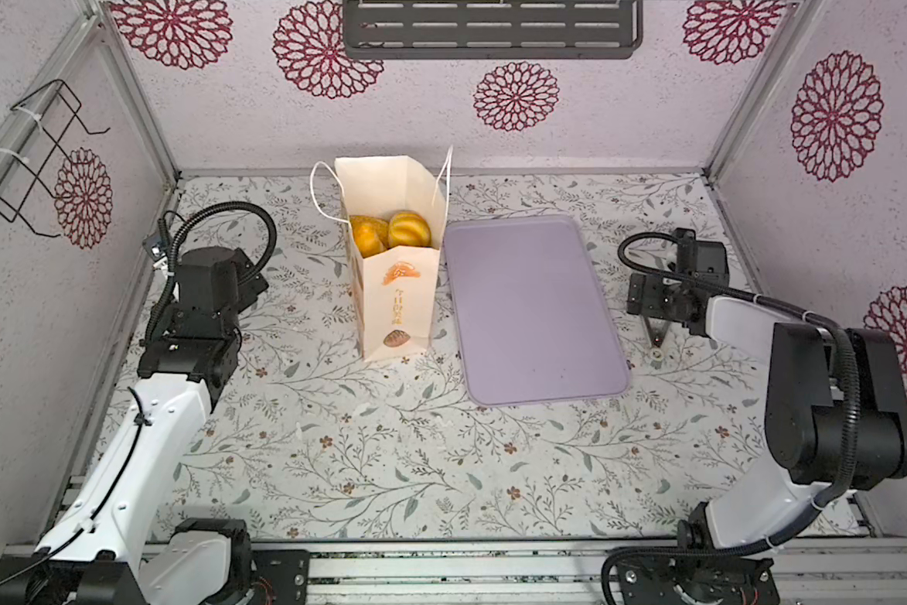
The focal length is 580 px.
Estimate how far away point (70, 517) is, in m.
0.433
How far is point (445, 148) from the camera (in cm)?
125.5
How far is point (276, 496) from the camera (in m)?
0.828
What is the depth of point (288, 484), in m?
0.839
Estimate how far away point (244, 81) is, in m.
1.110
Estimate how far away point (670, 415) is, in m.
0.905
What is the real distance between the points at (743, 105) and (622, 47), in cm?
35.9
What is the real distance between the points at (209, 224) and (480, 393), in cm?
63.4
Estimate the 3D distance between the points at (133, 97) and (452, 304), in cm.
72.0
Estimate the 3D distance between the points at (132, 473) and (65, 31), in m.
0.761
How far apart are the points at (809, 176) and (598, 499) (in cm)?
66.0
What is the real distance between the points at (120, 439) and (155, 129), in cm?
83.0
